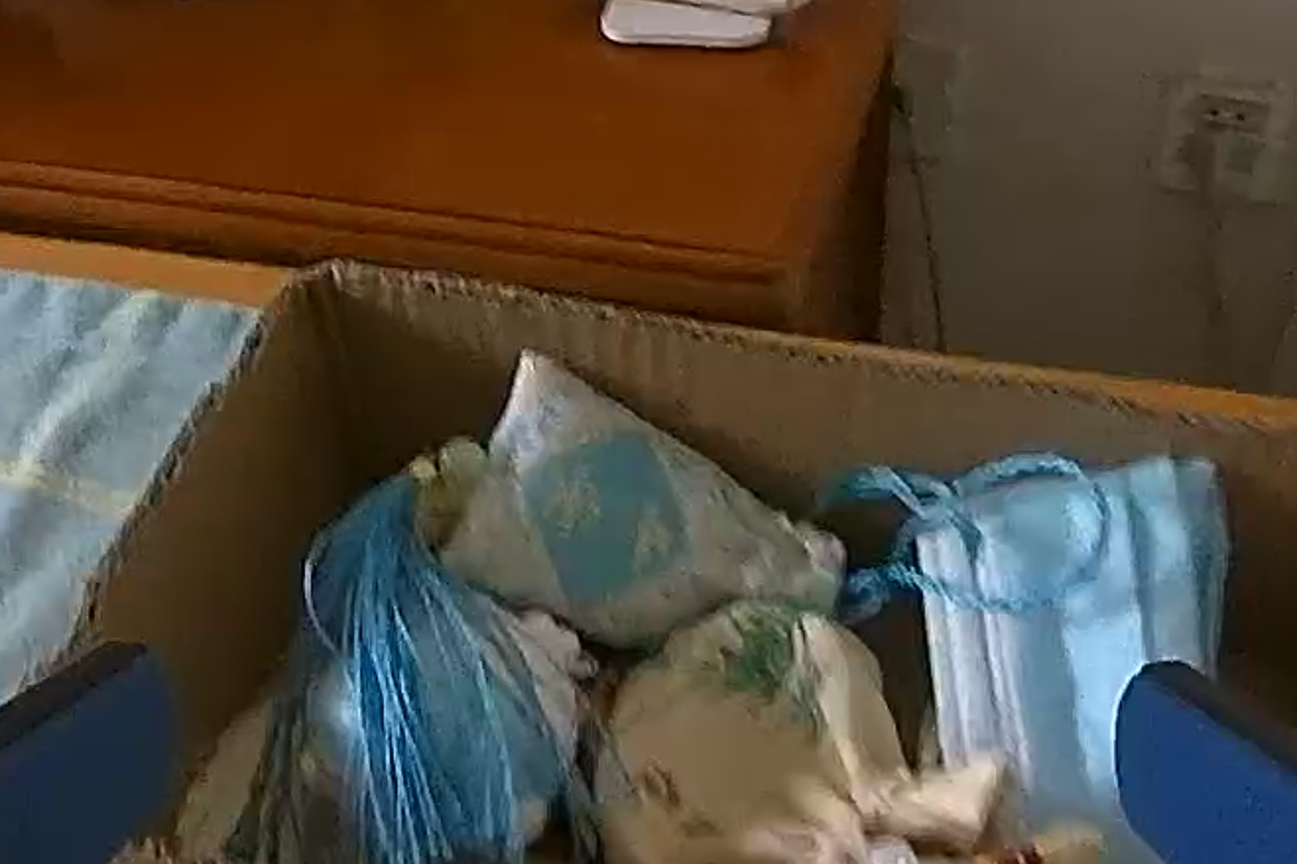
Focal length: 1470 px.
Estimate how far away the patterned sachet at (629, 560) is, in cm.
29.0
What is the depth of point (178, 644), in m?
0.26
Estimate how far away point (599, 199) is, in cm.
54.9
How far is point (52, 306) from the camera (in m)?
0.42
